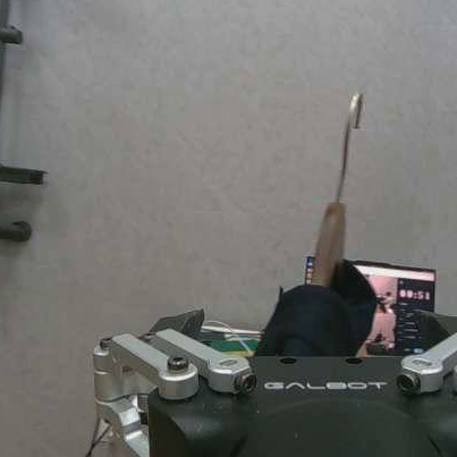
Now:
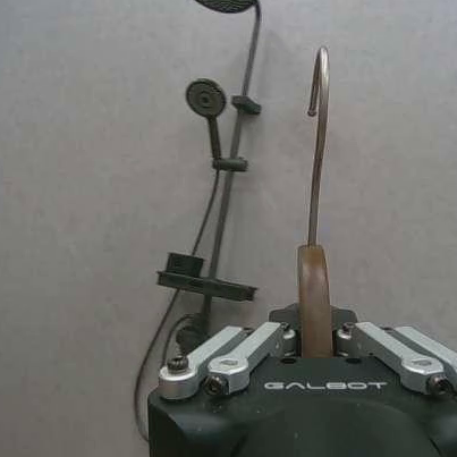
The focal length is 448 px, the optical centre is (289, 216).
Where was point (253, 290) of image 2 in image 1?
[41, 174]
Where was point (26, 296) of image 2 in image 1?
out of view
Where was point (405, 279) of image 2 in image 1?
[195, 157]
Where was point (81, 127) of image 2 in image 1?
out of view
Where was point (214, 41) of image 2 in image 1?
out of view
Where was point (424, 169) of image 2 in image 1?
[213, 50]
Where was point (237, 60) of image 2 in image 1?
out of view
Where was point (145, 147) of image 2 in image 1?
out of view
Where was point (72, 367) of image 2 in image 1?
out of view
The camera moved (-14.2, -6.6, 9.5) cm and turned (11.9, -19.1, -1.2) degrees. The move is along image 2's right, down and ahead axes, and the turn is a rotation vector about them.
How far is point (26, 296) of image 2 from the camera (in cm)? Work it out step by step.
Same point in image 1: out of view, so can't triangulate
Depth by eye ≈ 155.7 cm
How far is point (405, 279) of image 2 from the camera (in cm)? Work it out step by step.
Same point in image 1: (195, 157)
Lens distortion: small
Without the rotation = (195, 157) rotated by (-11.9, 19.1, 1.2) degrees = (347, 251)
Parallax in x = 347 − 405 = -58 px
Pixels from centre = 347 − 289 = 58 px
Depth = (focal length × move right − pixels from centre × move ahead) / parallax = (448 × (-14.2) − 58 × 9.5) / (-58) = (-6361.6 − 551) / (-58) = -6912.6 / (-58) = 119.2 cm
